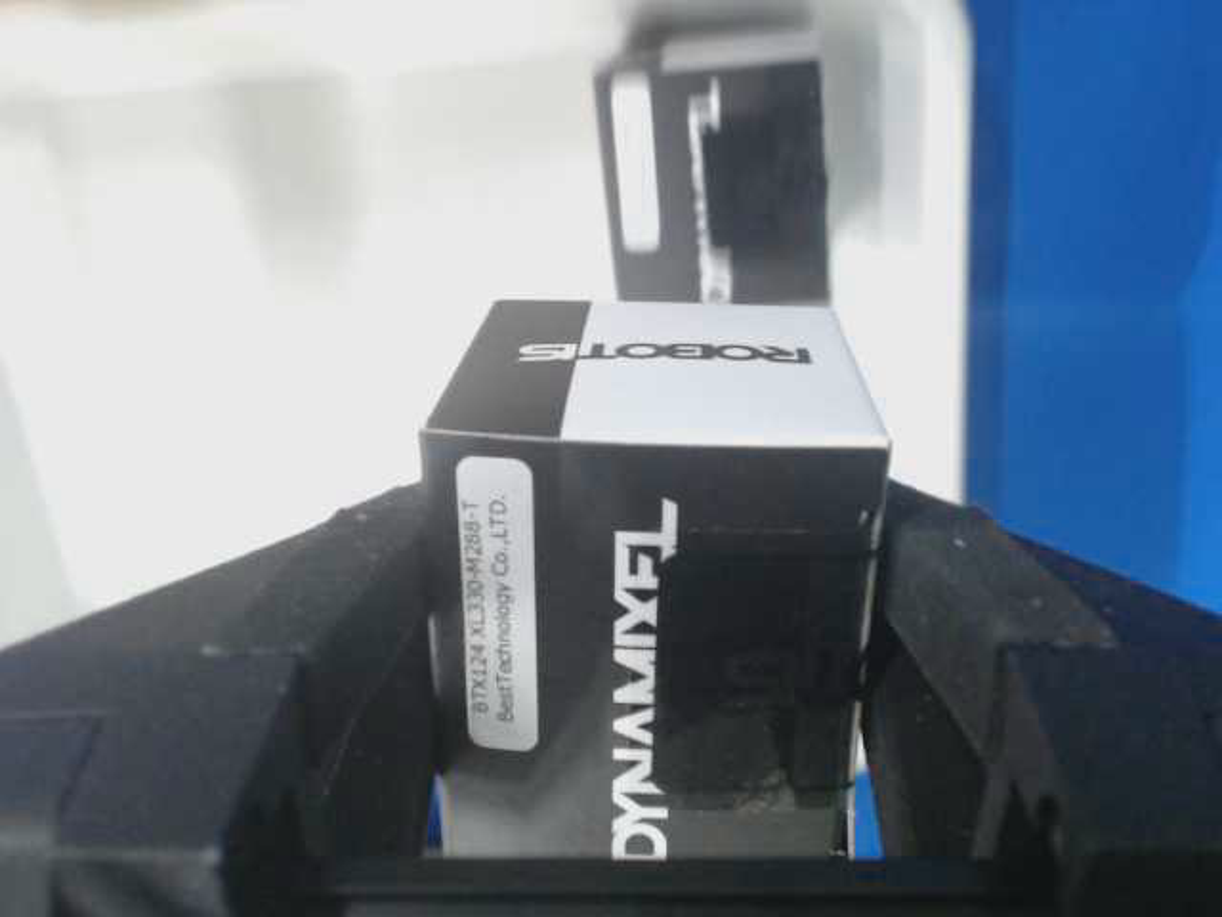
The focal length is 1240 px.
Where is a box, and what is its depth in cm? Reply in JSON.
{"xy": [655, 476], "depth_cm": 12.7}
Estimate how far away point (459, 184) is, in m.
0.329
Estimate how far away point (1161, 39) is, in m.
0.293
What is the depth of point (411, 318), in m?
0.346
